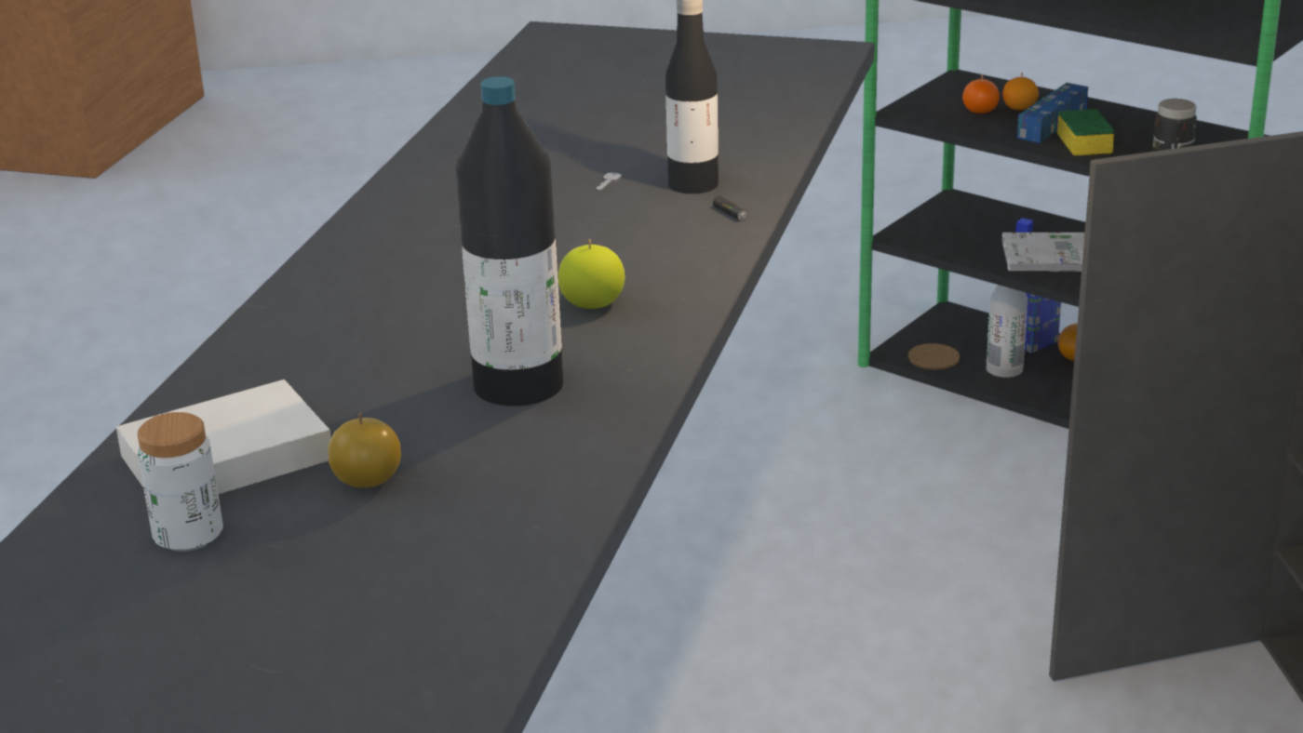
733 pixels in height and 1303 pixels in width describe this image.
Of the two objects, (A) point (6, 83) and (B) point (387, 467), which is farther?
(A) point (6, 83)

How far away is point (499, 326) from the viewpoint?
185.3 cm

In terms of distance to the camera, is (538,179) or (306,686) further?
(538,179)

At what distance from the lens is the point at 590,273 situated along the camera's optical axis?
6.662 feet

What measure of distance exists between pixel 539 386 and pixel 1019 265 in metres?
1.64

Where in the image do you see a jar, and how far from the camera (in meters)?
(179,481), 1.648 meters

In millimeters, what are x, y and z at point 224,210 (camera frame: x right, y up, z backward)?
(-928, 339, -4299)

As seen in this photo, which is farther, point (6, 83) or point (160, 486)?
point (6, 83)

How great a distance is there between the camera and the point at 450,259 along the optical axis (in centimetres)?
218.8

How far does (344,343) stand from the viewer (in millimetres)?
2018

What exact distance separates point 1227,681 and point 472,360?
4.465ft

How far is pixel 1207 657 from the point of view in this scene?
9.171 ft

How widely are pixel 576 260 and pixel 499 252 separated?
231mm

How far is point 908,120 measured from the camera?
333.7 centimetres

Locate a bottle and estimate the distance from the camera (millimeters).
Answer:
(691, 106), 2278 millimeters

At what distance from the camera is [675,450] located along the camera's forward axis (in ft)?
10.97

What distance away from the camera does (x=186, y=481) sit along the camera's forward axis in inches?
64.97

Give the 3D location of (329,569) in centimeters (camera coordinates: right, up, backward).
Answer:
(-27.0, -17.0, -165.5)

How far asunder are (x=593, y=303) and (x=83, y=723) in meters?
0.75
